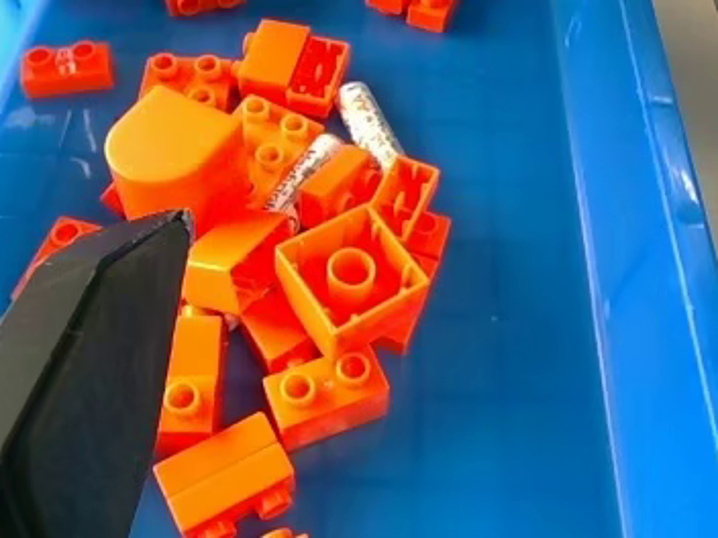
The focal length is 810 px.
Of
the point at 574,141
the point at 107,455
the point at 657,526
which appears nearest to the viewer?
the point at 107,455

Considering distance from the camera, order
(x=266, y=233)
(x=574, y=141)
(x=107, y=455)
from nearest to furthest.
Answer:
(x=107, y=455)
(x=266, y=233)
(x=574, y=141)

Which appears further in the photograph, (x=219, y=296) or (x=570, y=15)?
(x=570, y=15)

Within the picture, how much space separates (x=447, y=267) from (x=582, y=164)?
0.059 m

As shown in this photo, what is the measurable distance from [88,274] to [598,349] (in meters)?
0.183

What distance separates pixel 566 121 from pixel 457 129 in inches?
1.51

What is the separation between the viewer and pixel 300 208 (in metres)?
0.240

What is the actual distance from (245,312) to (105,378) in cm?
14.5

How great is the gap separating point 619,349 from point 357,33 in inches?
5.97

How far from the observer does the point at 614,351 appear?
22.2 cm

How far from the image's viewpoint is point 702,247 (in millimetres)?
187

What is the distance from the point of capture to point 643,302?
0.204m

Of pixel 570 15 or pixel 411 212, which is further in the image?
pixel 570 15

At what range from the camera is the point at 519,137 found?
0.272 meters

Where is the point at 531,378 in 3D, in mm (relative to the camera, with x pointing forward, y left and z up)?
(228, -48, -31)

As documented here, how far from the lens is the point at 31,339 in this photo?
0.069m

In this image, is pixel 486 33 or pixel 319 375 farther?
pixel 486 33

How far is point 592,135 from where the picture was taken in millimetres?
252

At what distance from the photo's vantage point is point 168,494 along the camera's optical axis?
19.4 centimetres

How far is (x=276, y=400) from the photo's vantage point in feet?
0.667

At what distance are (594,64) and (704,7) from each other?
0.097 m

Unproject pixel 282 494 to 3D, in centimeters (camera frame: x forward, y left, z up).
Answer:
(19.8, 1.8, -5.4)

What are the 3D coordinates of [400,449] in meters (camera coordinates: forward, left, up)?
(0.216, -0.011, -0.047)
